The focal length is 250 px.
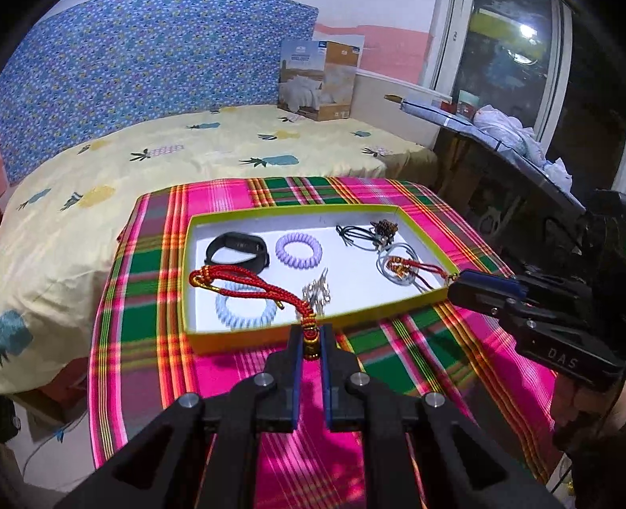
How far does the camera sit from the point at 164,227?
26.8cm

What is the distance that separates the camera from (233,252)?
0.841ft

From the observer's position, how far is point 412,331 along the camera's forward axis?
0.713 ft

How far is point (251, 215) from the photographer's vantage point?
0.273 meters

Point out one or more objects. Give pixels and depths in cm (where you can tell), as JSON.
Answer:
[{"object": "blue coil tie", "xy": [244, 311]}, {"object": "cluttered side table", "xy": [485, 132]}, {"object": "purple coil tie", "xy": [298, 250]}, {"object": "yellow-rimmed tray", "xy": [250, 335], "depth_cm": 16.2}, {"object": "red cord bracelet", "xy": [250, 282]}, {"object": "black band", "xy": [239, 246]}]

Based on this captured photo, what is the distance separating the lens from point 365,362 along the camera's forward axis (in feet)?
0.608

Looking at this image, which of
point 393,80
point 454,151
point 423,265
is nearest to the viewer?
point 423,265

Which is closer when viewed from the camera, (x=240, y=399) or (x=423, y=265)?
(x=240, y=399)

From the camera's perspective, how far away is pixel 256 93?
1283mm

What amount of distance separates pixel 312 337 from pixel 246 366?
89mm

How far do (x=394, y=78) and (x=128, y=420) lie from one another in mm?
1671

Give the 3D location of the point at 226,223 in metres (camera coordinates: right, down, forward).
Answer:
(-0.099, -0.036, 0.265)

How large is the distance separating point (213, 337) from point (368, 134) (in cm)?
133.5

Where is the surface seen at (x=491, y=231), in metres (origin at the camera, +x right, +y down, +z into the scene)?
(1.034, -0.151, 1.143)

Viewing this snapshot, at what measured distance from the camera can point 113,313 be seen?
0.167 metres

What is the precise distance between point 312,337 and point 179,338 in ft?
0.423

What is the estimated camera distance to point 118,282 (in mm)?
192

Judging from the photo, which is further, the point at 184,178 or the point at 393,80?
the point at 393,80
